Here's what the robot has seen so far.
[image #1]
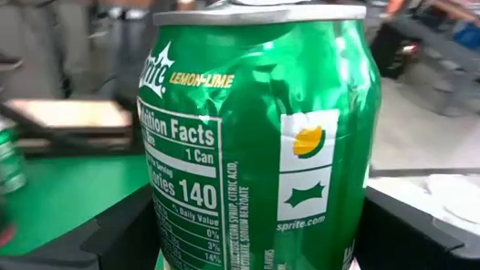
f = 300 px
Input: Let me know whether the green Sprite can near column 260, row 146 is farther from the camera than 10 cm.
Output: no
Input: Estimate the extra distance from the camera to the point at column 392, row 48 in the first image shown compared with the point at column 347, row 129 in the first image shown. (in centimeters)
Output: approx. 301.6 cm
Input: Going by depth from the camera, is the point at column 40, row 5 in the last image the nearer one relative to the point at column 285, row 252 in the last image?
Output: no
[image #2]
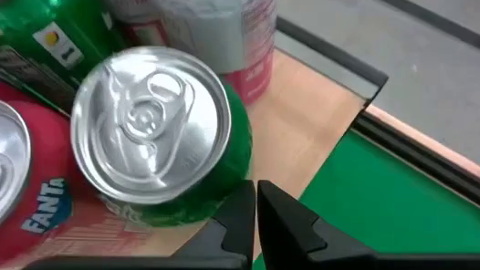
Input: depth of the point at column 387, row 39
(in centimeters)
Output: approx. 133.4 cm
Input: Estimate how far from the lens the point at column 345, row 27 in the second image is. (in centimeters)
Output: approx. 137.0 cm
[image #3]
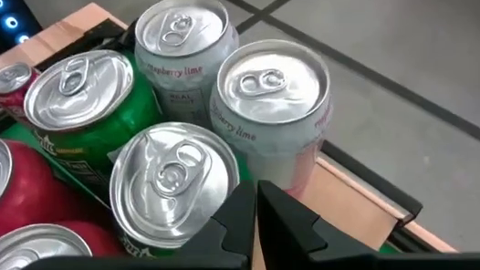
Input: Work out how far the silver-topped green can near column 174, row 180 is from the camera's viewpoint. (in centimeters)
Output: approx. 11.4 cm
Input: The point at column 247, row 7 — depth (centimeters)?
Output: approx. 192.6 cm
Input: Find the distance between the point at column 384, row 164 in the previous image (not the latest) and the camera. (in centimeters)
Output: approx. 35.8 cm
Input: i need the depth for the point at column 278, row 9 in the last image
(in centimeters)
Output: approx. 189.6 cm
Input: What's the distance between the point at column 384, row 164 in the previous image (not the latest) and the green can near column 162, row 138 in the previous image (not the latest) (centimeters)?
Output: approx. 32.9 cm
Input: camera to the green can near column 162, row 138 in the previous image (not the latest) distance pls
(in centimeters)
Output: approx. 9.8 cm
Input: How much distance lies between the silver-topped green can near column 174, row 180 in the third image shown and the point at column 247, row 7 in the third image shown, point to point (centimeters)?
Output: approx. 199.6 cm
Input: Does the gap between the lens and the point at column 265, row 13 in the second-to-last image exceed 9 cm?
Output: yes
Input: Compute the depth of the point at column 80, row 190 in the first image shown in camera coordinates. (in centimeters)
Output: approx. 50.0 cm
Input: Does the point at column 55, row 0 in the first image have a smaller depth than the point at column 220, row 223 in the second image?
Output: no
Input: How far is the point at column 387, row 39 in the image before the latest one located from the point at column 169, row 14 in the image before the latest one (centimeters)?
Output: approx. 143.0 cm
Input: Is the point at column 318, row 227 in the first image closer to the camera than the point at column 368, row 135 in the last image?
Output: yes
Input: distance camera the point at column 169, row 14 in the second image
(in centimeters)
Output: approx. 13.5 cm
